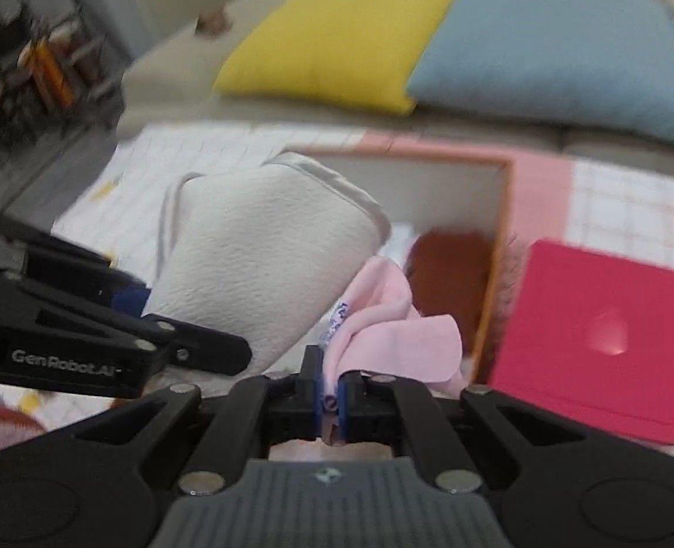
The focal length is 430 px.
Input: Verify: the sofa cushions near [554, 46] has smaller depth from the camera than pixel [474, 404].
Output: No.
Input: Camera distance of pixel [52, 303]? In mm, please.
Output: 130mm.
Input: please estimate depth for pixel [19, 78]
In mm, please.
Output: 2137mm.
